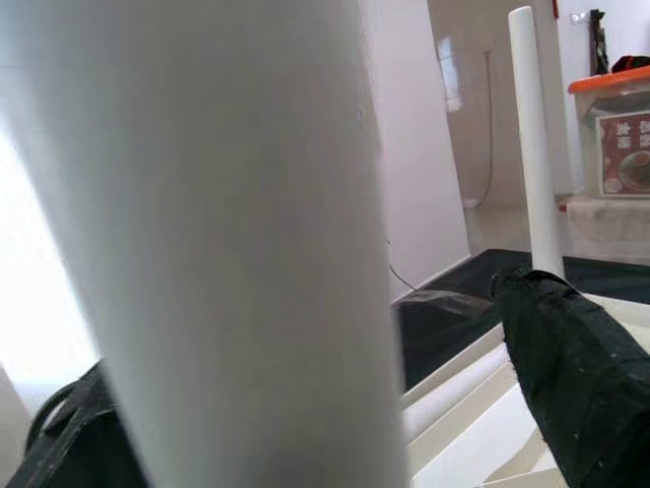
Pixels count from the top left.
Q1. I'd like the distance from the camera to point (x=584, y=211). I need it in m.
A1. Maybe 1.024 m.

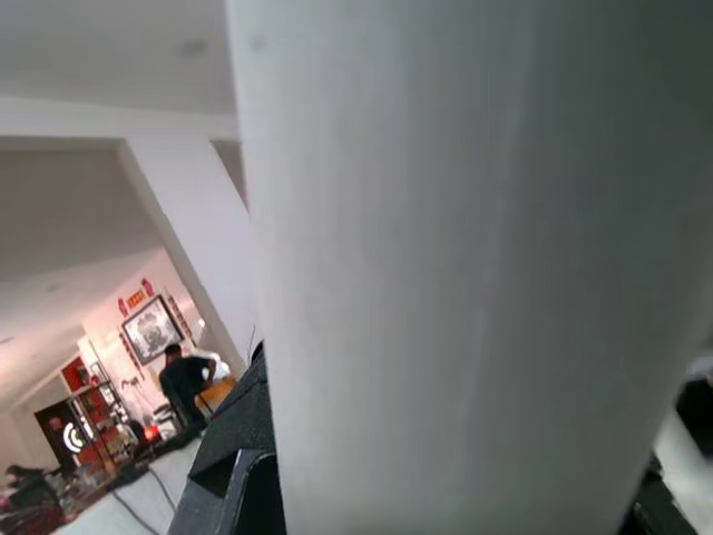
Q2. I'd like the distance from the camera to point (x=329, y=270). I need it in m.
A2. Maybe 0.053 m.

